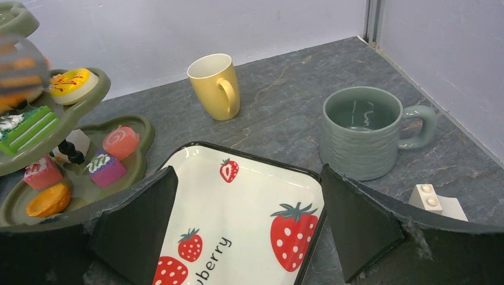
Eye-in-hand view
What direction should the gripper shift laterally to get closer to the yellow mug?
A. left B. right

A.

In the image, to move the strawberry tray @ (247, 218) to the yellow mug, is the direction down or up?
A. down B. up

B.

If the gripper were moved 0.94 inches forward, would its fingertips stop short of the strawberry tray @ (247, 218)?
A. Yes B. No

A.

